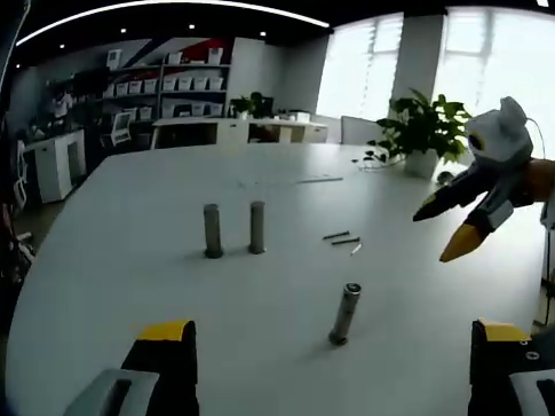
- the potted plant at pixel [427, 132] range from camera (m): 0.8
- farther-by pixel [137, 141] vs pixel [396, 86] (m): 1.5
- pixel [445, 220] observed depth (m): 0.5
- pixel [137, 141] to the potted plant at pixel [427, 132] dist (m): 4.8
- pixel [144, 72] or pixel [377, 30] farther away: pixel [144, 72]
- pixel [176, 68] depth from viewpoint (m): 4.2
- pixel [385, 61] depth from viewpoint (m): 2.7
